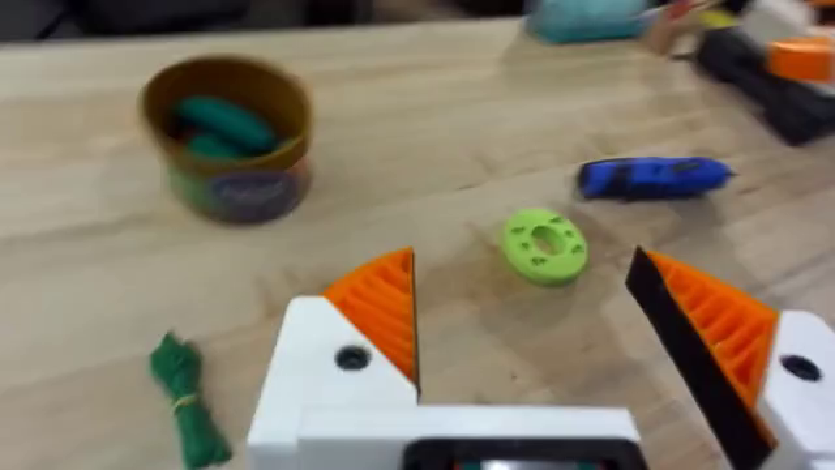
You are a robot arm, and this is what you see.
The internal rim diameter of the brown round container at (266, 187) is 122 mm.
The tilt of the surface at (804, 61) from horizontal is 88 degrees.
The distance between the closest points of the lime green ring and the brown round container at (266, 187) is 200 mm.
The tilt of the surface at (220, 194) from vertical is 4 degrees.
